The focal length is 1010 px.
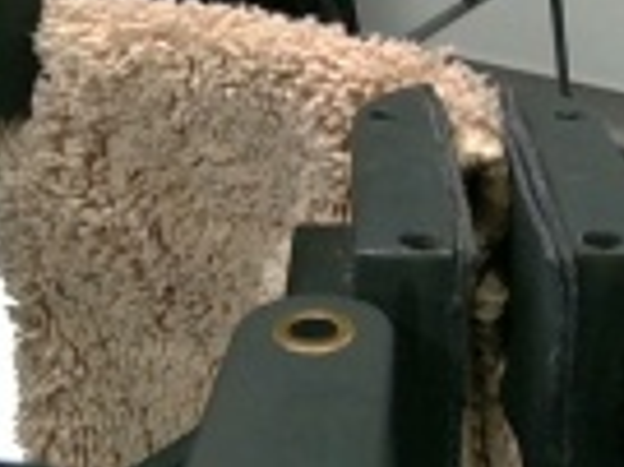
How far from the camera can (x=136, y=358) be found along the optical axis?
178 millimetres

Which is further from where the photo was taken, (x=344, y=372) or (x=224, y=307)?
(x=224, y=307)

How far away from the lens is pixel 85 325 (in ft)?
0.593

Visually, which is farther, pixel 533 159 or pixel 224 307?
pixel 224 307

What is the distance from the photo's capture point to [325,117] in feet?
0.412

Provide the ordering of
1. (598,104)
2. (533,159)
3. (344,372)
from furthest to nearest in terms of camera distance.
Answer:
1. (598,104)
2. (533,159)
3. (344,372)

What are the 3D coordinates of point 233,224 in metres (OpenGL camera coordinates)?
(-0.012, 0.002, -0.154)

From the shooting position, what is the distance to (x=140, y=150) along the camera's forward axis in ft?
0.541

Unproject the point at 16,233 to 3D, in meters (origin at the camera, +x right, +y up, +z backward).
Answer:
(-0.052, 0.001, -0.184)

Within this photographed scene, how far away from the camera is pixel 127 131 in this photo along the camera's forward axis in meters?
0.165

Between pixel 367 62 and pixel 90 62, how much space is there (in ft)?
0.195

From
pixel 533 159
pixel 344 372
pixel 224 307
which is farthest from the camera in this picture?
pixel 224 307

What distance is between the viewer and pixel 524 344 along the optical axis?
8.6 cm

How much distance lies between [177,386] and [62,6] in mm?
67

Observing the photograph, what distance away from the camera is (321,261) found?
0.094 meters

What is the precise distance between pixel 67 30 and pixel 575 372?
0.119 metres

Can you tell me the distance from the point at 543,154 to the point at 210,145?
0.232 feet

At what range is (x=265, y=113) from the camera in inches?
5.39

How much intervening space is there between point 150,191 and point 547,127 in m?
0.084

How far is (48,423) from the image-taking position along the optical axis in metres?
0.192

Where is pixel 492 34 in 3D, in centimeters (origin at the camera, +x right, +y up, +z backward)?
(33.0, 36.4, -179.3)

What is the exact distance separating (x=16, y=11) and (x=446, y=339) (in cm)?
11.7

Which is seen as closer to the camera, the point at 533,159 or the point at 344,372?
the point at 344,372
